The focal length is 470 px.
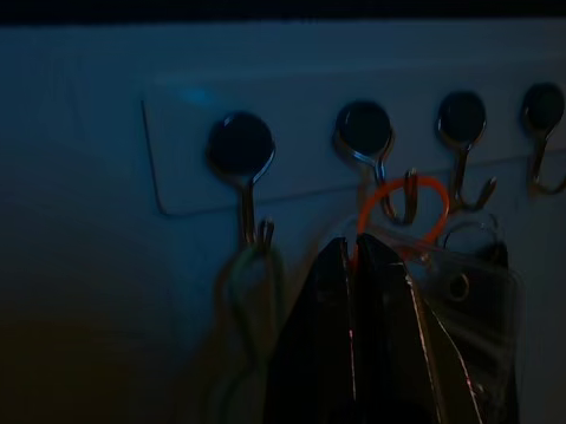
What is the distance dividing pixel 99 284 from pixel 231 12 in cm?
8.0

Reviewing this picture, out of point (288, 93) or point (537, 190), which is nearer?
point (288, 93)

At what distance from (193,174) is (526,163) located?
0.419 feet

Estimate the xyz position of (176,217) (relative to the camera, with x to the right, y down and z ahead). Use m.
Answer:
(-0.029, 0.002, 0.132)

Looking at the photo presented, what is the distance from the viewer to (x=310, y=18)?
13.7 cm

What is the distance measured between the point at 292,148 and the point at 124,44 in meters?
0.052

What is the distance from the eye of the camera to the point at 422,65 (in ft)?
0.502

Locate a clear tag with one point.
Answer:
[466,279]

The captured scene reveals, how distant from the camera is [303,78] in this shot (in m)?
0.138

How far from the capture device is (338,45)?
0.464ft

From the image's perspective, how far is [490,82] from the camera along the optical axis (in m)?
0.164

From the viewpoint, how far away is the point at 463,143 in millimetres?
161

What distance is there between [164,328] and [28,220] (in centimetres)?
4.5

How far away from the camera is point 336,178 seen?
0.480 ft

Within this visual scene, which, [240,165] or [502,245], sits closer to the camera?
[240,165]

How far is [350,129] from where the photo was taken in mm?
144

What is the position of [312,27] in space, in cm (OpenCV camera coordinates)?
(0.9, -5.4, 13.8)
